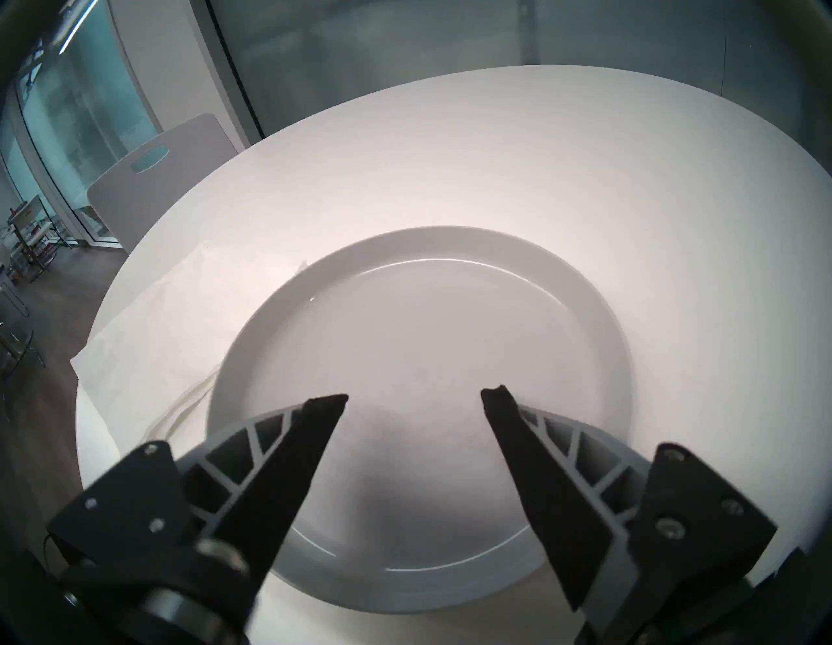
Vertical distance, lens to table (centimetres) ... 13.0
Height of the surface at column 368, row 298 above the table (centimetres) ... 0.0
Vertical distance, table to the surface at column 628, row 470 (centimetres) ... 4.6
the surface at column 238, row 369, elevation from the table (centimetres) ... 1.5
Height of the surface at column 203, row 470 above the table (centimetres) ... 6.4
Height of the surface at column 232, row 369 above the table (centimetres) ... 1.8
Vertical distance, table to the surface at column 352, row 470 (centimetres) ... 0.0
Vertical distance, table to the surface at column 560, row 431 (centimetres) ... 3.2
